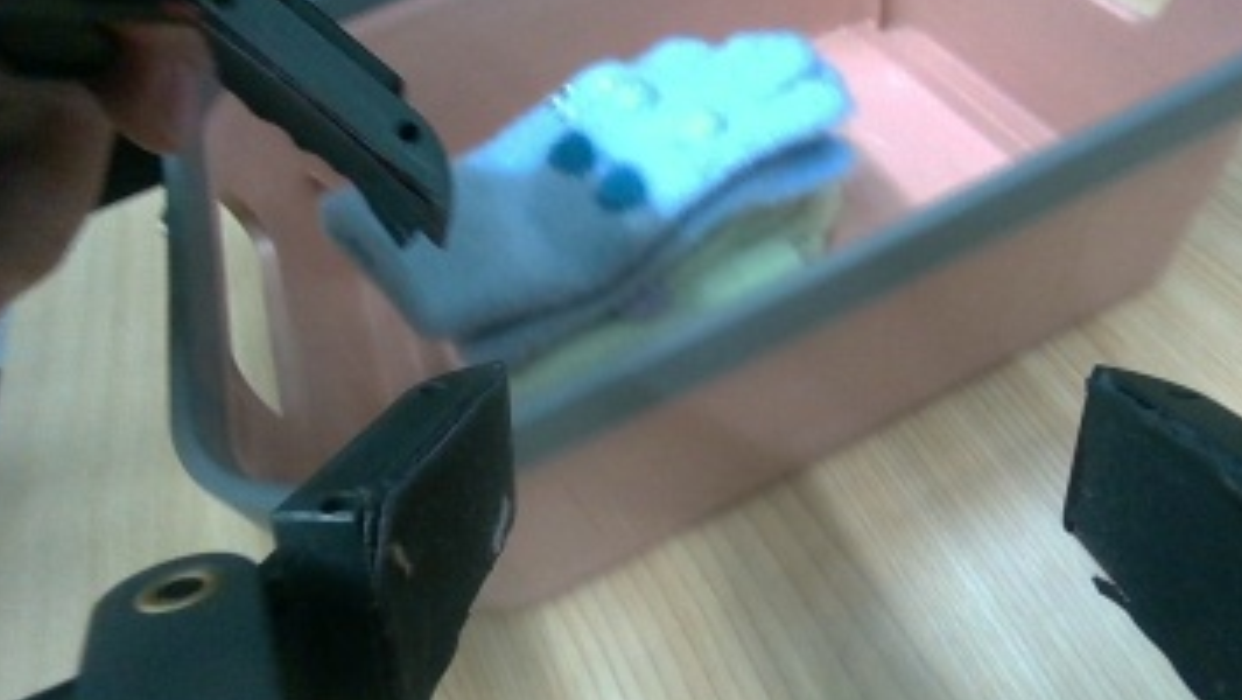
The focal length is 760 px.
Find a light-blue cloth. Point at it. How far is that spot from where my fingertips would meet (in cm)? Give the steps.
Where the fingertips would meet: at (776, 421), depth ~ 11.2 cm
Light-blue cloth: at (676, 141), depth ~ 19.5 cm
Forward = object depth - fingertip depth = 19.5 - 11.2 = 8.3 cm
Right of the fingertips ~ -1.9 cm
Down from the fingertips ~ -6.7 cm
Distance = sqrt(forward**2 + right**2 + down**2) = sqrt(8.3**2 + (-1.9)**2 + (-6.7)**2) = 10.8 cm
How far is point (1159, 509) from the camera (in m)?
0.077
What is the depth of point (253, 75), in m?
0.111
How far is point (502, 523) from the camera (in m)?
0.088
